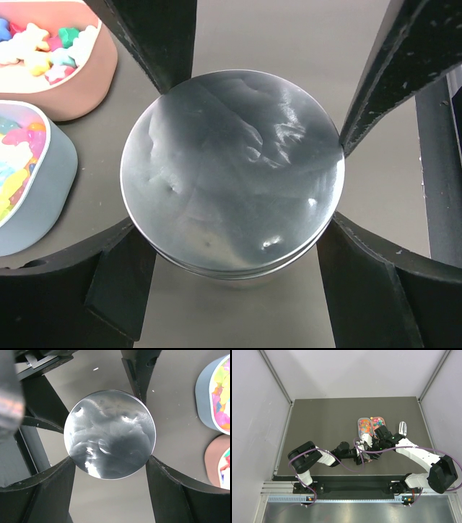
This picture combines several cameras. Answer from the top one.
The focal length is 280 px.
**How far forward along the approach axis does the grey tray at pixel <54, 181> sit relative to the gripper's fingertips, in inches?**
About 1.4 inches

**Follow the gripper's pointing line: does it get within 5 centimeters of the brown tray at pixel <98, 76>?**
No

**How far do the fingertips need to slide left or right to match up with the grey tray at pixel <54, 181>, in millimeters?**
Left by 124 millimeters

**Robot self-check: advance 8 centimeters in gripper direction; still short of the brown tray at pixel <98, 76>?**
Yes

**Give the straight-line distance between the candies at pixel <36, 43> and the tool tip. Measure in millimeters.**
About 258 millimeters

